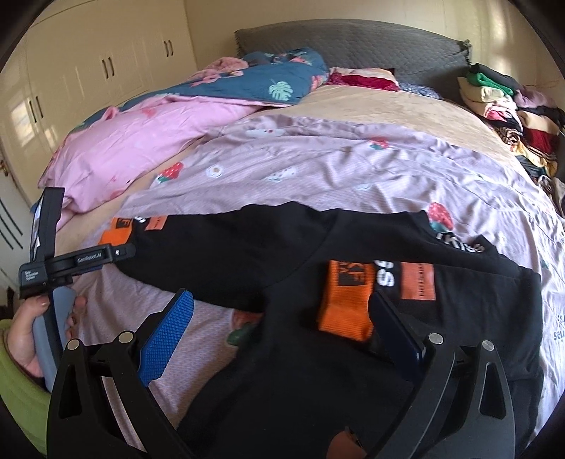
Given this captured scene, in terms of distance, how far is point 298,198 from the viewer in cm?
34.1

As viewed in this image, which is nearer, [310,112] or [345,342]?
[345,342]

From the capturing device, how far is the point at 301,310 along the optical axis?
0.198 m

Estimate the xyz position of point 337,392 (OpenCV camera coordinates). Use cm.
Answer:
(4.8, 13.8, 14.2)

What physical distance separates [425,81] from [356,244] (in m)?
1.841

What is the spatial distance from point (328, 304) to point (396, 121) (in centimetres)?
73.8

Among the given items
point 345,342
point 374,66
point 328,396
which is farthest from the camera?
point 374,66

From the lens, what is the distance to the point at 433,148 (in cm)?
43.0

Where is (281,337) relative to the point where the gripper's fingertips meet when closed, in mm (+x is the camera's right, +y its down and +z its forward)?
(0, 57, 46)

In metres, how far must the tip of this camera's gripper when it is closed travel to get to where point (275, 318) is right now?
0.070

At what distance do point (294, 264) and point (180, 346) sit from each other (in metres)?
0.158

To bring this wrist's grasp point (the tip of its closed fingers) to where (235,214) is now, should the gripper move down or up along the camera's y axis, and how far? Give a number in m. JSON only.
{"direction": "up", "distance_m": 0.060}

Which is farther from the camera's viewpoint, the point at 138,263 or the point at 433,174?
the point at 433,174

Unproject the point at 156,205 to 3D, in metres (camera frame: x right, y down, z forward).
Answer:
(-0.243, -0.051, 0.373)

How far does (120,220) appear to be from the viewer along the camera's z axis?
32.4 centimetres

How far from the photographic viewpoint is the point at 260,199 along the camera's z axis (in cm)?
34.6

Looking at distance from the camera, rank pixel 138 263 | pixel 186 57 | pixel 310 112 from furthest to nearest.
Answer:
pixel 186 57, pixel 310 112, pixel 138 263

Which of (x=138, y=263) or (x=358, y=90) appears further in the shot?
(x=358, y=90)

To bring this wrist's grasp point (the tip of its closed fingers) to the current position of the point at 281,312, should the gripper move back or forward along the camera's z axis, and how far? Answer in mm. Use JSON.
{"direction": "forward", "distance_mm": 61}

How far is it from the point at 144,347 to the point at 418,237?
0.915ft

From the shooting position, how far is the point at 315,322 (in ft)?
0.625

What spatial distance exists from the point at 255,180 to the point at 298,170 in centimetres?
8.2

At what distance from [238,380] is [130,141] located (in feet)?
2.079

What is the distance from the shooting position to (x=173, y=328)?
0.277 ft

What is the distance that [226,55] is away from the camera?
5.763 feet

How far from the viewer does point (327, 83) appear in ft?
4.027

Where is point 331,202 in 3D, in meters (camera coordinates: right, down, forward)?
(0.077, -0.045, 0.326)
